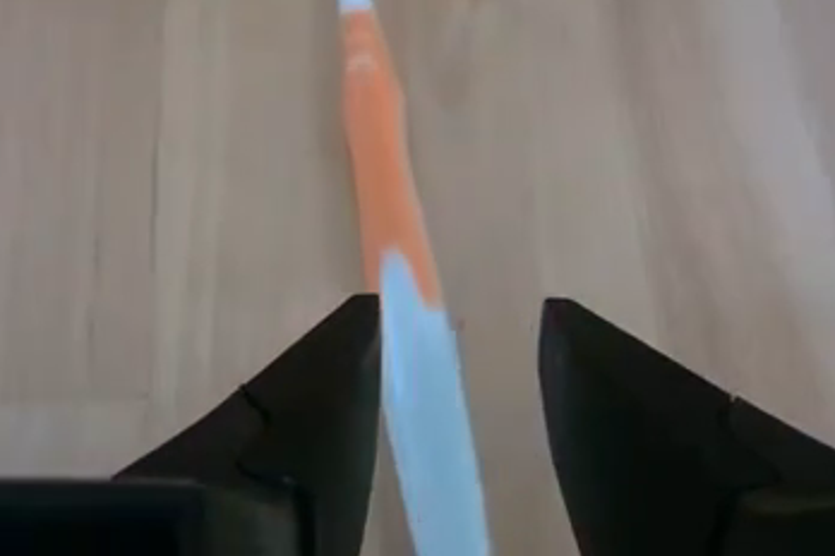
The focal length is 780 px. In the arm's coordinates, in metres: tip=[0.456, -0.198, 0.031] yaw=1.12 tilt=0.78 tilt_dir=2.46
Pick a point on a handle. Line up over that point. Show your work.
Handle: at (416, 382)
Spot straight below the gripper: (413, 365)
Gap right in the image ≈ 0.001 m
Gap up in the image ≈ -0.003 m
Image right, in the arm's axes = (cos(yaw), sin(yaw)) = (cos(1.12), sin(1.12)) = (0.436, 0.900)
Image up, in the arm's axes = (-sin(yaw), cos(yaw)) = (-0.900, 0.436)
Move = gap right * image right + gap up * image up = 0.001 * (0.436, 0.900) + (-0.003) * (-0.900, 0.436) = (0.003, 0.000) m
New position = tip + move = (0.456, -0.198) + (0.003, 0.000) = (0.459, -0.198) m
Distance to move = sqrt(0.003^2 + 0.000^2) = 0.003 m
Lined up to begin with (within 0.02 m)? 0.003 < 0.02, so yes
